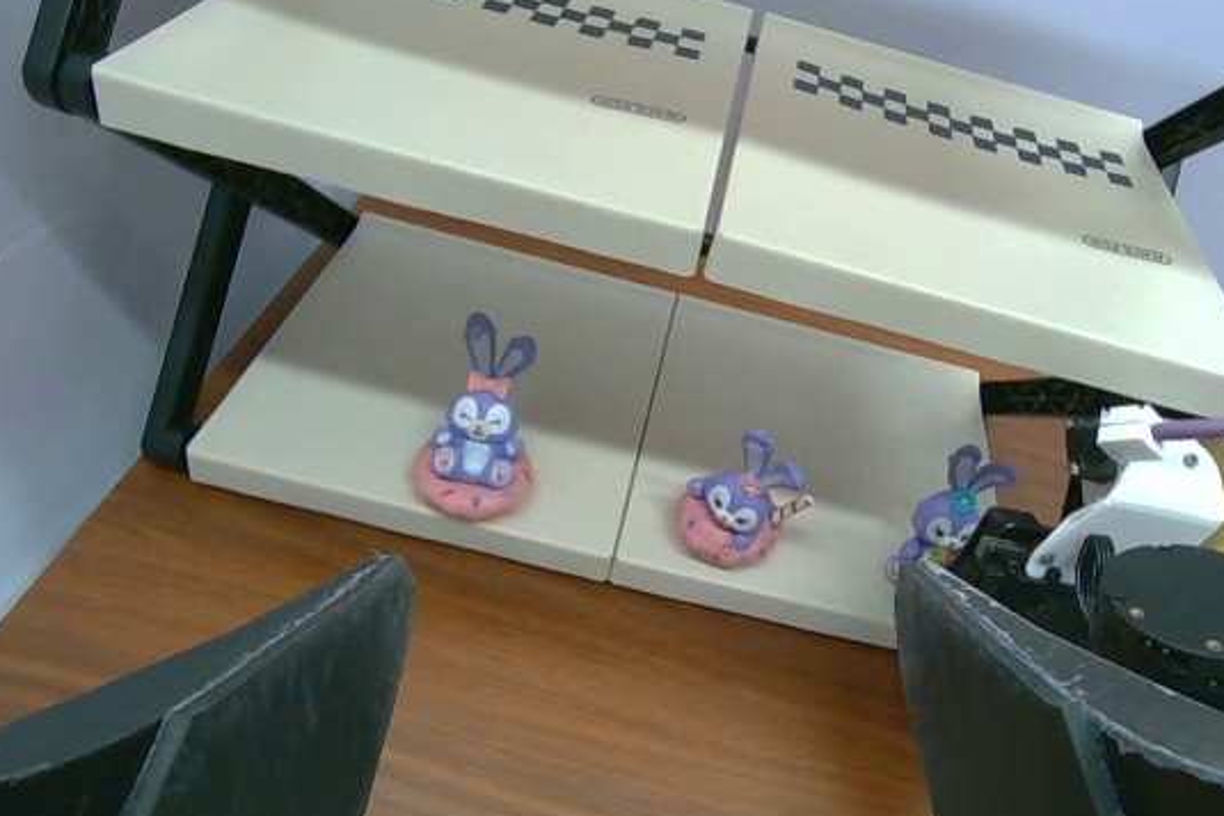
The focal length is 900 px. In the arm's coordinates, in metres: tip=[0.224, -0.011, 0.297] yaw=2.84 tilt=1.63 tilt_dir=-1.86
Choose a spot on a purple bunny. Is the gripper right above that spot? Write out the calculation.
Purple bunny: at (481, 451)
Going straight down, the gripper lands at: (603, 741)
Offset right in the picture ≈ -0.056 m
Offset up in the picture ≈ 0.235 m
Picture right, in the arm's axes = (cos(yaw), sin(yaw)) = (cos(2.84), sin(2.84)) = (-0.955, 0.297)
Picture up, in the arm's axes = (-sin(yaw), cos(yaw)) = (-0.297, -0.955)
Move = offset right · picture right + offset up · picture up = -0.056 · (-0.955, 0.297) + 0.235 · (-0.297, -0.955) = (-0.016, -0.241) m
New position = tip + move = (0.224, -0.011) + (-0.016, -0.241) = (0.208, -0.252) m
Length of the move = √((-0.016)² + (-0.241)²) = 0.242 m
Lined up (within 0.02 m)? 0.242 ≥ 0.02, so no
